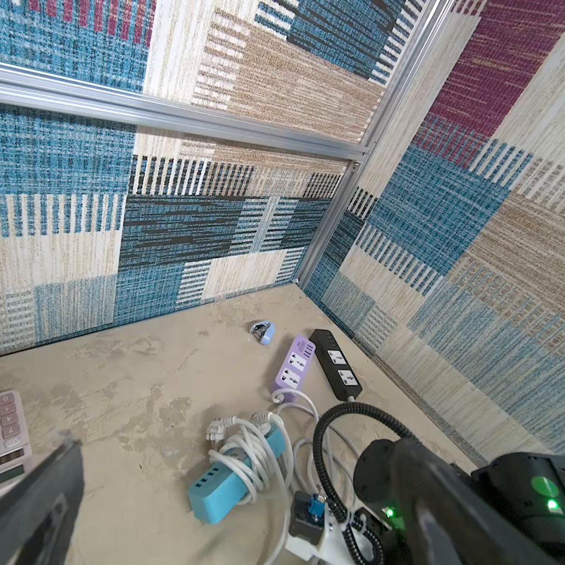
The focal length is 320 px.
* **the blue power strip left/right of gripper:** left
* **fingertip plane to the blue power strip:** 169 mm
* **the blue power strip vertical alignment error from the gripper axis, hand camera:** down by 310 mm
